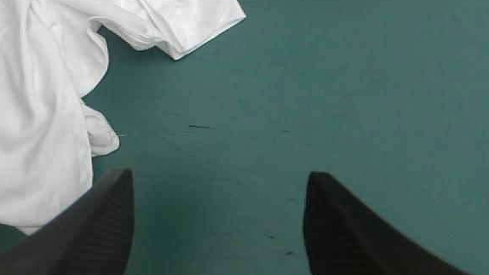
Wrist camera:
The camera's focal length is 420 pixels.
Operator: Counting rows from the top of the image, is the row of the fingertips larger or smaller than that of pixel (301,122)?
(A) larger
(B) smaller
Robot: A
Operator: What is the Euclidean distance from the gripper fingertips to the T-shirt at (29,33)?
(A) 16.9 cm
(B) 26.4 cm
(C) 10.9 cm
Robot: B
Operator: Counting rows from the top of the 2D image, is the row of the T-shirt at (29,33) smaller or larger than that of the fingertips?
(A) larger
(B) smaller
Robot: B
